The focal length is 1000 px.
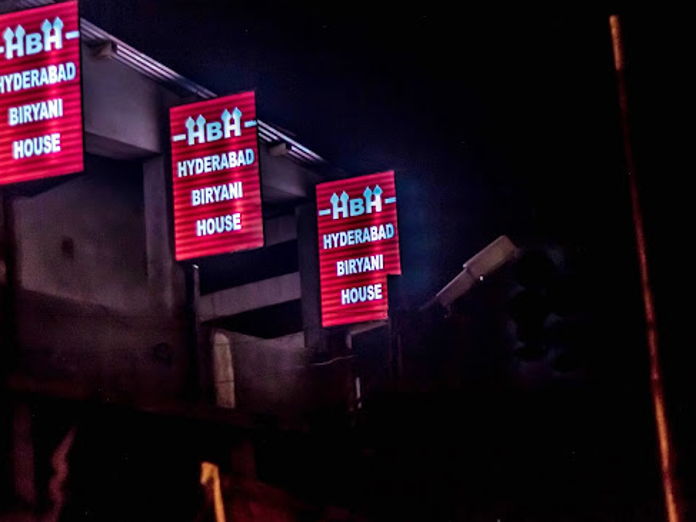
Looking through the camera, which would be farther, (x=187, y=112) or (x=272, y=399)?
(x=272, y=399)

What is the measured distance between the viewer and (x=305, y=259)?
2770 centimetres

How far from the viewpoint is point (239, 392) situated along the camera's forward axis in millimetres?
23436

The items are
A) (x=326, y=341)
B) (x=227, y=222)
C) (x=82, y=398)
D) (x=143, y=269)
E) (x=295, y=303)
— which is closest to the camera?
(x=82, y=398)

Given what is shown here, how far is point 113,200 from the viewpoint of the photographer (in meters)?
21.8

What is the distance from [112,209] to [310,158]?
267 inches

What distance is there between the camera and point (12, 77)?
48.0 ft

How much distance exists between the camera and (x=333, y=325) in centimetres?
2441

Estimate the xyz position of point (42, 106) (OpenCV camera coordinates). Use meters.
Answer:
(-4.41, -2.23, 14.43)

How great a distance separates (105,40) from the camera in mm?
18445

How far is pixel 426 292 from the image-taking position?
33434mm

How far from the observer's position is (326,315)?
24438 mm

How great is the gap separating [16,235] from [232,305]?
54.2ft

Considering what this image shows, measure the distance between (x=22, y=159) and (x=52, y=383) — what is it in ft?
10.9

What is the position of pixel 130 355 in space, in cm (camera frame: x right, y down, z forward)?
(-411, 178, 1894)

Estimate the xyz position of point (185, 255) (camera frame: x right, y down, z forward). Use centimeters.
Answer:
(-305, -11, 1871)

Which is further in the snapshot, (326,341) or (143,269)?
(326,341)

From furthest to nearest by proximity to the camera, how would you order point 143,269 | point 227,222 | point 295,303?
1. point 295,303
2. point 143,269
3. point 227,222

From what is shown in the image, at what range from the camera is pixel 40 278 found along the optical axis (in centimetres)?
1882

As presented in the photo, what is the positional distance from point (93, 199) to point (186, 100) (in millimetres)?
2902

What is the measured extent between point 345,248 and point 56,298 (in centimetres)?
853

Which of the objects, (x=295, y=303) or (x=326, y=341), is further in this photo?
(x=295, y=303)

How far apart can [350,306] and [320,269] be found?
124 centimetres
